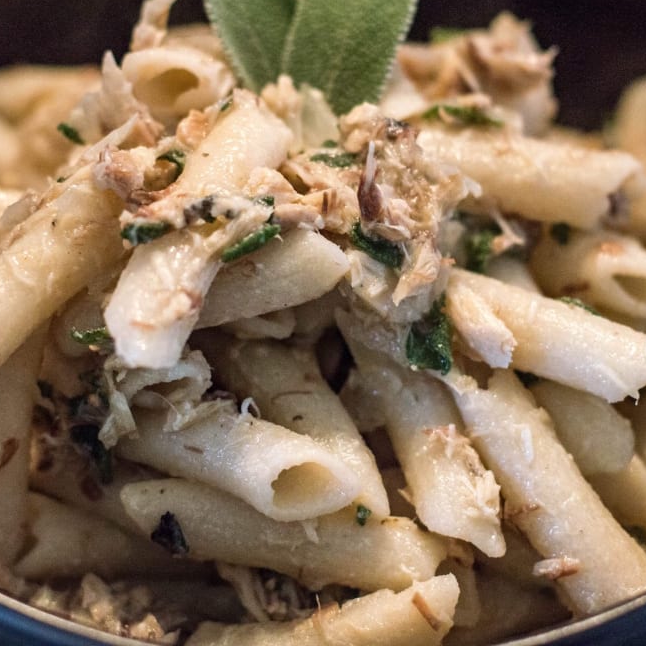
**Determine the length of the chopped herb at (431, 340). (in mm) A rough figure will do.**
About 10 millimeters

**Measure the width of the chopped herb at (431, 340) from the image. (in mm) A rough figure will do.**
About 6 millimeters

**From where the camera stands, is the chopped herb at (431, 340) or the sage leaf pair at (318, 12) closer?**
The chopped herb

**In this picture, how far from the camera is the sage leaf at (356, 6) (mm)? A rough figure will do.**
About 268 millimeters

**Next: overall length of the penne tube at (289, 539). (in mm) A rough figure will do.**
About 43 millimeters

